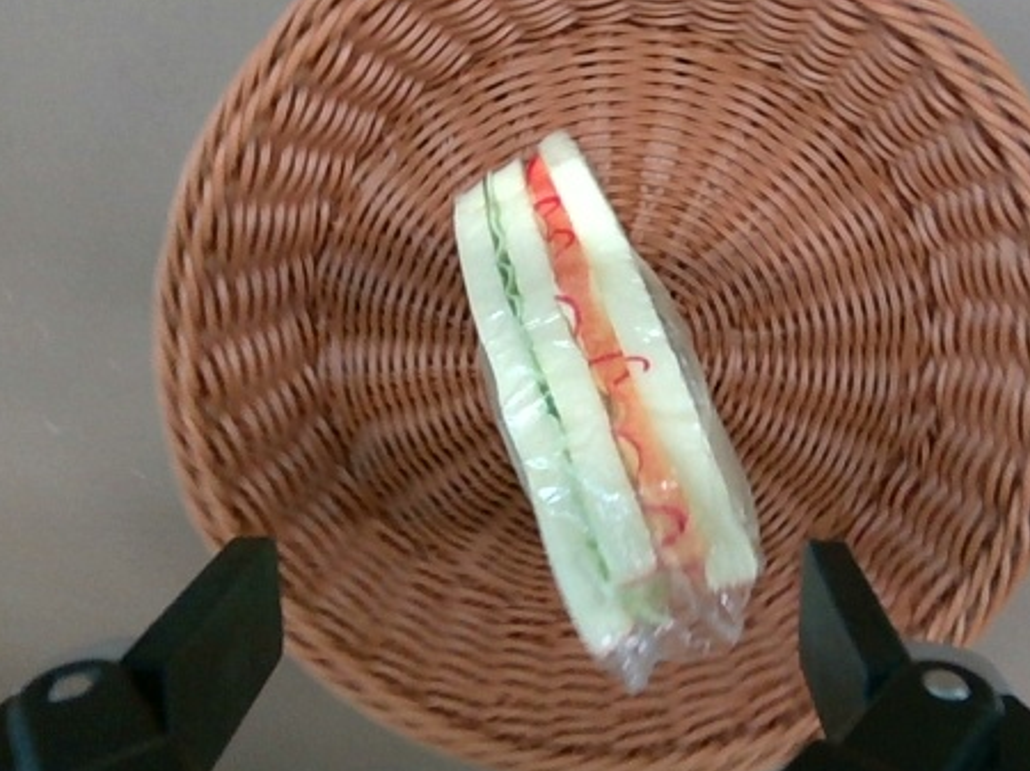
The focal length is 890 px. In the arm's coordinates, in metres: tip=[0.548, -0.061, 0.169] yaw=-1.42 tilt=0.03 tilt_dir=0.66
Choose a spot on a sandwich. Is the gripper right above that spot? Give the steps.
Sandwich: pixel (596, 396)
Where the gripper would land: (569, 428)
Gap right in the picture ≈ 0.007 m
Gap up in the picture ≈ 0.007 m
Picture right, in the arm's axes = (cos(yaw), sin(yaw)) = (cos(-1.42), sin(-1.42)) = (0.150, -0.989)
Picture up, in the arm's axes = (-sin(yaw), cos(yaw)) = (0.989, 0.150)
Move = gap right · picture right + gap up · picture up = 0.007 · (0.150, -0.989) + 0.007 · (0.989, 0.150) = (0.008, -0.006) m
Target = tip + move = (0.548, -0.061) + (0.008, -0.006) = (0.556, -0.067) m
Length of the move = √(0.008² + (-0.006)²) = 0.010 m
Lined up (within 0.02 m)? 0.010 < 0.02, so yes
